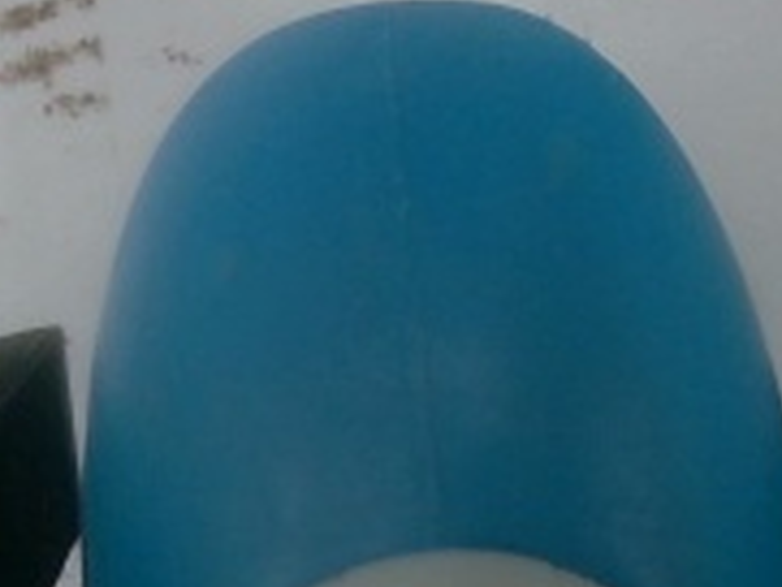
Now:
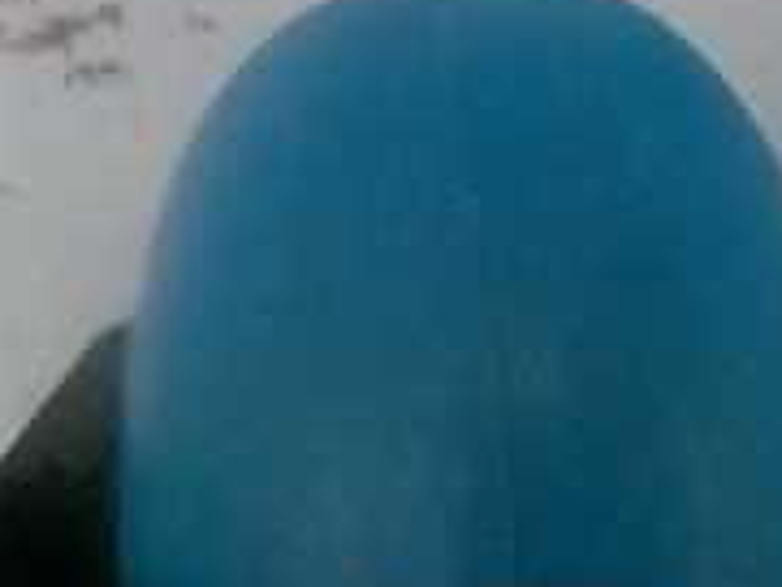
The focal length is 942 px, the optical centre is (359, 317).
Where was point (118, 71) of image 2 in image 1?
[98, 101]
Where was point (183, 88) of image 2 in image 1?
[161, 118]
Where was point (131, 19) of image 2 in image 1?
[111, 52]
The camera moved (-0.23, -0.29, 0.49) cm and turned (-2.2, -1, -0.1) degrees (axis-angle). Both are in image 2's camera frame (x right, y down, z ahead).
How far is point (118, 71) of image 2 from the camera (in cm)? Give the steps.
Same point in image 1: (98, 101)
Lens distortion: small
Corrected for the turn = (98, 101) rotated by (2.2, 1, 0.1) degrees = (114, 63)
Parallax in y = 63 - 71 = -8 px, too small to triangulate
Depth ~ 20.7 cm
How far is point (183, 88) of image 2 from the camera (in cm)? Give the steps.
Same point in image 1: (161, 118)
Lens distortion: small
Corrected for the turn = (161, 118) rotated by (2.2, 1, 0.1) degrees = (177, 80)
Parallax in y = 80 - 88 = -8 px, too small to triangulate
Depth ~ 20.7 cm
